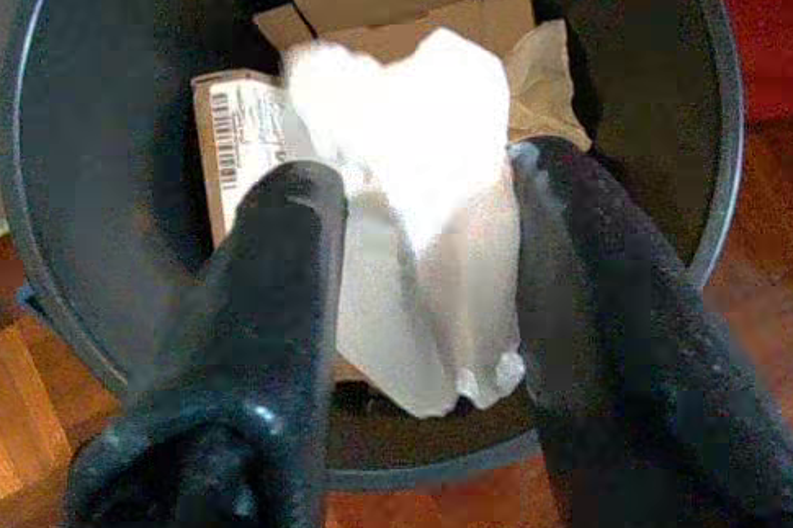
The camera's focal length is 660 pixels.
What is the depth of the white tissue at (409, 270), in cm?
11.0
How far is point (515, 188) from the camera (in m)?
0.094
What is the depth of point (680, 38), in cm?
26.6
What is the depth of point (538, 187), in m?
0.085
